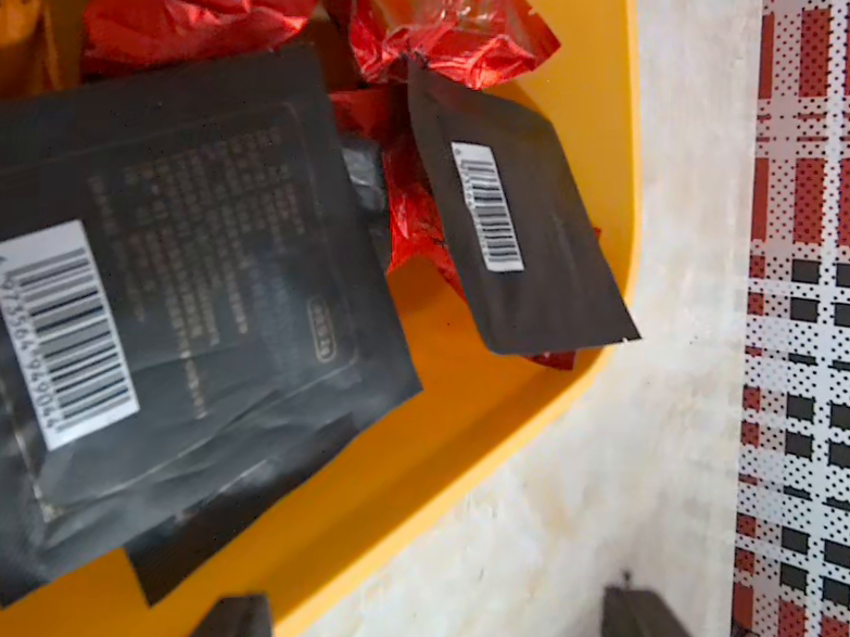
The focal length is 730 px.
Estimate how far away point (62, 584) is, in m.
0.14
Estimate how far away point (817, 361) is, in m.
0.61
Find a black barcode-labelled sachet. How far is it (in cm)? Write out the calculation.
Position in the image: (42, 267)
Endpoints: (31, 234), (94, 431)
Size in the image = sqrt((94 - 31)^2 + (431 - 234)^2) = 207 px
Physical size ≈ 3.6 cm
Depth = focal length * physical size / size in the image = 730 * 3.6 / 207 = 12.7 cm
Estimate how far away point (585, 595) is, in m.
0.39
